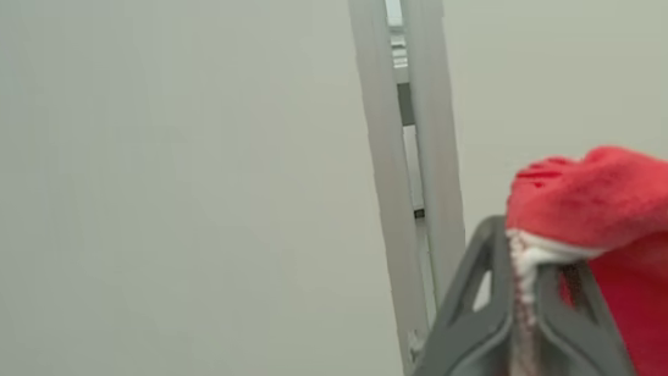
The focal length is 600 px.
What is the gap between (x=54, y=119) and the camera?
1.719 feet

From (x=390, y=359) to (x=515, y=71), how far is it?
1.025ft

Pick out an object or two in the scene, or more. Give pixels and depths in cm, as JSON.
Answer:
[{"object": "slim grey metal post", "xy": [375, 88], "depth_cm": 55.5}, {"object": "plain pale partition wall", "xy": [27, 149], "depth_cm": 52.5}]

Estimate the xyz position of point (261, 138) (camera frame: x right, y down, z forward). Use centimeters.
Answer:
(-5.8, -4.2, 54.7)

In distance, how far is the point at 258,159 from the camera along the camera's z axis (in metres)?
0.549

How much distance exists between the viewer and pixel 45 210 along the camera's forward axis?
1.751ft

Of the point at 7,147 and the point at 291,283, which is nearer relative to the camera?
the point at 7,147

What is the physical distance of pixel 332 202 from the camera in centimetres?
56.4

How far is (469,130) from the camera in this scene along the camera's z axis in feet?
1.874

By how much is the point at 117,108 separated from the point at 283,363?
0.260 m

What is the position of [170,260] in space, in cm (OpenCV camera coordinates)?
(-13.2, 6.1, 55.2)

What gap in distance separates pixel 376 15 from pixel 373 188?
156 millimetres

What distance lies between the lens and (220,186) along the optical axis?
0.549 meters

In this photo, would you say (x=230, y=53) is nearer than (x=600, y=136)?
Yes

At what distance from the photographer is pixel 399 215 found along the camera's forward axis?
576mm

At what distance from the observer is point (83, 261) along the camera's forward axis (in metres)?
0.543

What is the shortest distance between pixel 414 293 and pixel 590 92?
27.7 cm

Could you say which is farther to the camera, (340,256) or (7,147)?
(340,256)
